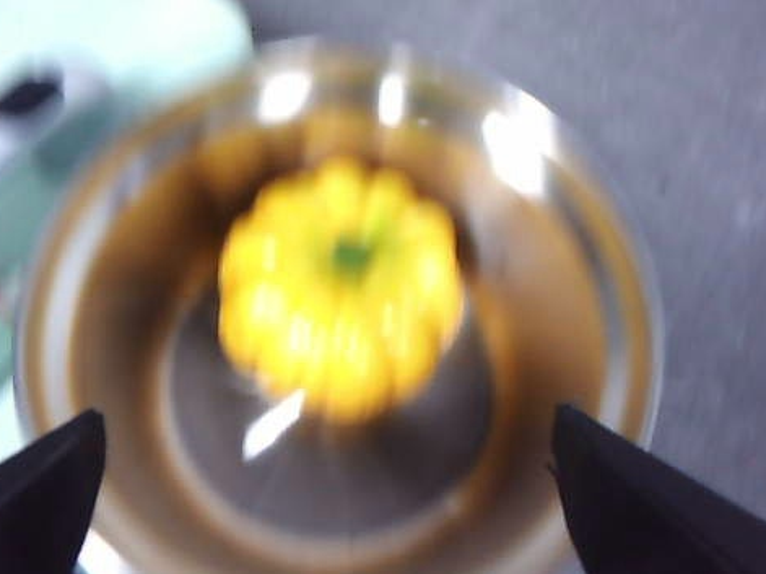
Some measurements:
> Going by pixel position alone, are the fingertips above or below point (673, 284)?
below
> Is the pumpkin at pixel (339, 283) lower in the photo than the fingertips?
no
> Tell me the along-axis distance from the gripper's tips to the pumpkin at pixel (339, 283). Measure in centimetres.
approximately 9.8 centimetres
